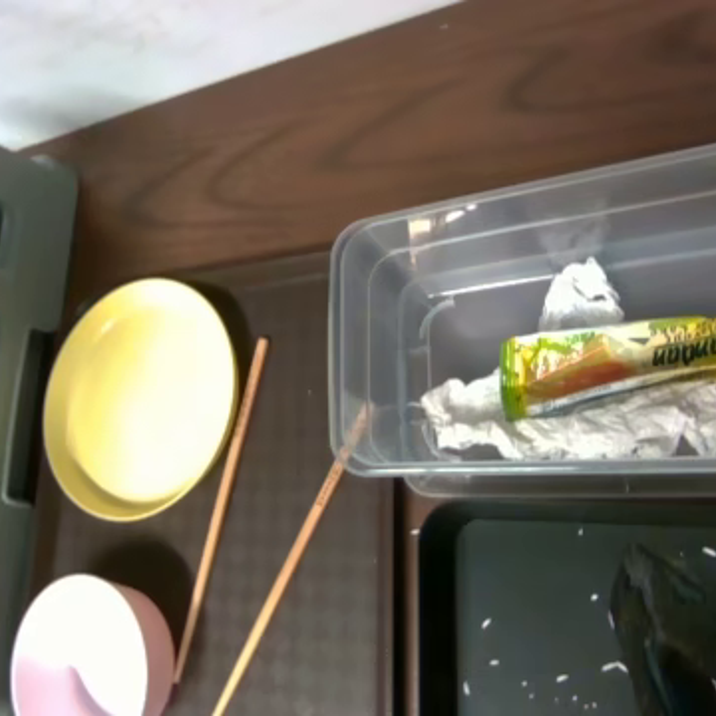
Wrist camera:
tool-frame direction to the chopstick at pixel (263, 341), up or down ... down
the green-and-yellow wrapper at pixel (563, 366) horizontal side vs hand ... right
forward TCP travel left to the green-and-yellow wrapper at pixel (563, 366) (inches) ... 9
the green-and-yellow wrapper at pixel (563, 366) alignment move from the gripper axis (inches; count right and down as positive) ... 6, 3
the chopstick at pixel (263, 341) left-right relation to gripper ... left
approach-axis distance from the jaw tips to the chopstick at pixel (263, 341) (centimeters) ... 36
